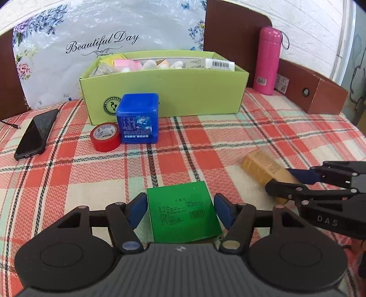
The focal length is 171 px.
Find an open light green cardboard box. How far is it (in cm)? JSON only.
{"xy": [164, 96], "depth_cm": 25.8}
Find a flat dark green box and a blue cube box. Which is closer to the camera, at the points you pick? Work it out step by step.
Flat dark green box: at (183, 215), depth ≈ 13.7 cm
Blue cube box: at (138, 119), depth ≈ 20.9 cm
Depths: 13.7 < 20.9
Answer: flat dark green box
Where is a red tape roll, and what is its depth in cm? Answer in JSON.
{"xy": [105, 136], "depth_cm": 22.2}
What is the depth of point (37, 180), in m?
0.176
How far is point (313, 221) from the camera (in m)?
0.105
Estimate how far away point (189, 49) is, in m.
0.354
